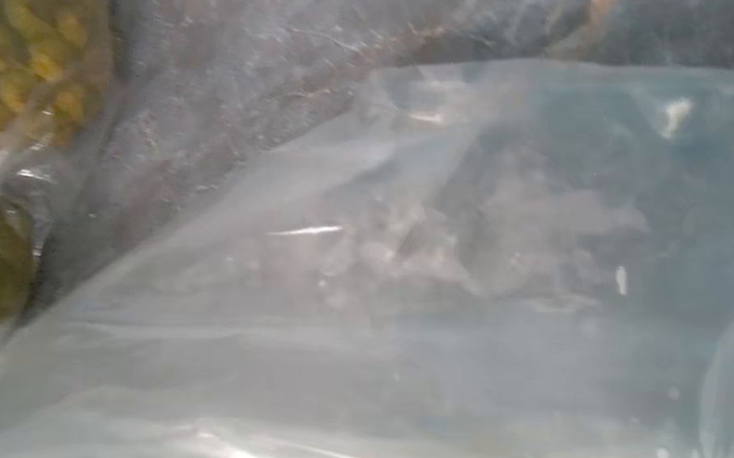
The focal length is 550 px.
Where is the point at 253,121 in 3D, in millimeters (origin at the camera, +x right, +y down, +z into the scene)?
(-49, -43, 263)

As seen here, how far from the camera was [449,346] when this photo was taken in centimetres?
19.7

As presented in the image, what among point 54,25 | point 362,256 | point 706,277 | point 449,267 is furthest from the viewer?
point 54,25

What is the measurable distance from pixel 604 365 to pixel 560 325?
0.062 ft

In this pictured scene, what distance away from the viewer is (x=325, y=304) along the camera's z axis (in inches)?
9.05

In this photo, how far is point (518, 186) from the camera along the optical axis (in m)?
0.190

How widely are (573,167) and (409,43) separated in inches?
3.24

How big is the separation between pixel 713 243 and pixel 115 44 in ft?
0.996

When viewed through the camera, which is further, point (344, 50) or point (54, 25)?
point (54, 25)

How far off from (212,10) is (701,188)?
0.231 metres

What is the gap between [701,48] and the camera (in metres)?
0.164

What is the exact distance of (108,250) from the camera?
0.312 meters

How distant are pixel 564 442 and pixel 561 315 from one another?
4.0cm

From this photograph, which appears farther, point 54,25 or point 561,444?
point 54,25

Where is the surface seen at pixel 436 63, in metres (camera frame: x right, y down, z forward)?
(0.028, -0.057, 0.215)

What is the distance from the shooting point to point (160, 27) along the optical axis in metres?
0.305

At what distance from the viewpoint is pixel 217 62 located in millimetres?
280

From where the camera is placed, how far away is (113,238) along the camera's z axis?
1.020 ft

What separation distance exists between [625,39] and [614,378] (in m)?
0.103

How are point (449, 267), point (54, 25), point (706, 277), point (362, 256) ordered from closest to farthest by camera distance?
point (706, 277), point (449, 267), point (362, 256), point (54, 25)

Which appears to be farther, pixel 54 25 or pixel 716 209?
pixel 54 25

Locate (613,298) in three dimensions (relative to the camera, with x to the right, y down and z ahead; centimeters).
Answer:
(8.1, 2.1, 16.7)

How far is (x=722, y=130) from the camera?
6.18 inches
